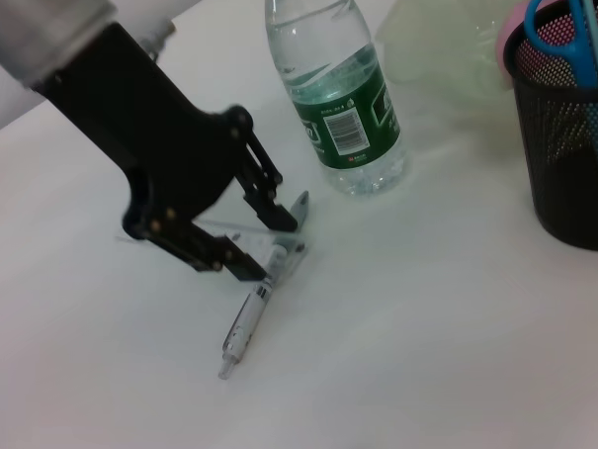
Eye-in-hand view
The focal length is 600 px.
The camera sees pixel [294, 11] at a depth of 0.331 m.
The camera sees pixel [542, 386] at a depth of 0.273 m.
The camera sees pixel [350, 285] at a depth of 0.359 m.
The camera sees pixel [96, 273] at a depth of 0.468 m.
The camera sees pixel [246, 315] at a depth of 0.362 m.
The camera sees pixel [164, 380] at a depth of 0.361 m.
